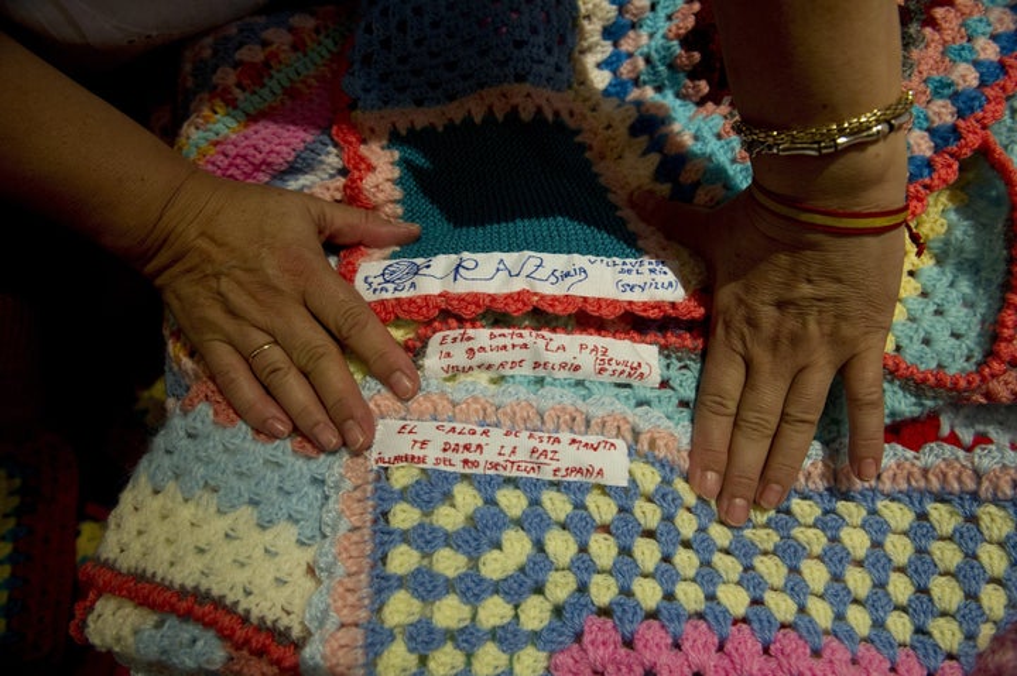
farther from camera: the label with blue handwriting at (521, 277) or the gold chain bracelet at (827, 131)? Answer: The label with blue handwriting, I'd say.
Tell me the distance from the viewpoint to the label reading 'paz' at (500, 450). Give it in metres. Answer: It's about 0.404 metres away.
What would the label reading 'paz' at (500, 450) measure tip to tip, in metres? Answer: Looks like 0.115 metres.
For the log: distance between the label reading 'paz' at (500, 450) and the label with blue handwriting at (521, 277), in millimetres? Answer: Close to 85 millimetres.
